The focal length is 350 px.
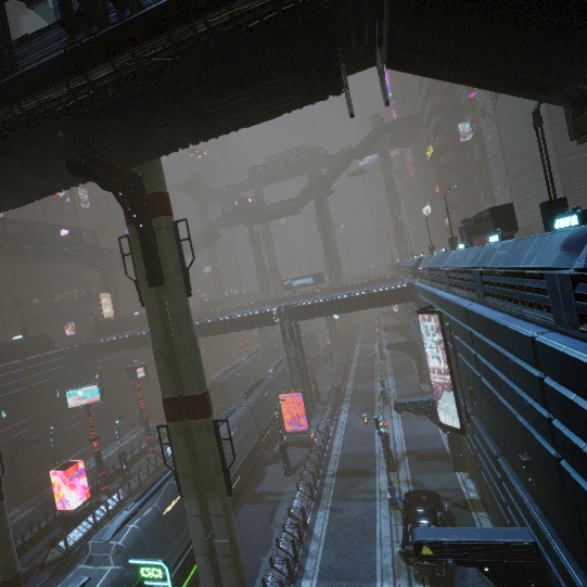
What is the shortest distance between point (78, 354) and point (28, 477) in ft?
44.1

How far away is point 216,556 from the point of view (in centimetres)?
1603

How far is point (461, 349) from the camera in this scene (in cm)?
1660

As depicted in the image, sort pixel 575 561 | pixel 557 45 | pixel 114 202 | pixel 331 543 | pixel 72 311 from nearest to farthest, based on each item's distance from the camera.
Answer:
pixel 557 45 < pixel 575 561 < pixel 331 543 < pixel 72 311 < pixel 114 202

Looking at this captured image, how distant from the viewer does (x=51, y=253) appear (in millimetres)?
40772

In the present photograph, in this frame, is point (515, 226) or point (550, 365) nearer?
point (550, 365)

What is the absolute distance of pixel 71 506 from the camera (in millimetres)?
25239

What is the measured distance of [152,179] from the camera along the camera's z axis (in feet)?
48.4

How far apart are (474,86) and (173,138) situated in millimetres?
10086

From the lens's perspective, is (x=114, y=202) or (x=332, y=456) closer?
(x=332, y=456)

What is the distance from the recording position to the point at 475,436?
58.3 feet

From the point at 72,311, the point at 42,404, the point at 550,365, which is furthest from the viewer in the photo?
the point at 72,311

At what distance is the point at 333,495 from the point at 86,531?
1703 centimetres

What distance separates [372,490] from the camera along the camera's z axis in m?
22.9

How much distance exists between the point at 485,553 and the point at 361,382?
33.6 metres

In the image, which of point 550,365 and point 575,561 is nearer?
point 550,365

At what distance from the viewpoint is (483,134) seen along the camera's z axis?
4382 centimetres

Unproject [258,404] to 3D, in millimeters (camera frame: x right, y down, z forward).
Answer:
(-3263, 10066, 31672)

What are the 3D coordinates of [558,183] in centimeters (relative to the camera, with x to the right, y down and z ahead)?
(1983, -828, 2721)

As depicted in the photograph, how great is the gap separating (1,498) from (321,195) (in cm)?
6627

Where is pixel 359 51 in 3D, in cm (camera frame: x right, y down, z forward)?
(213, -790, 1134)

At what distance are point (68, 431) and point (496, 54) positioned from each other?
47.6 meters

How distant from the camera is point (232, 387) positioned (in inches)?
1624
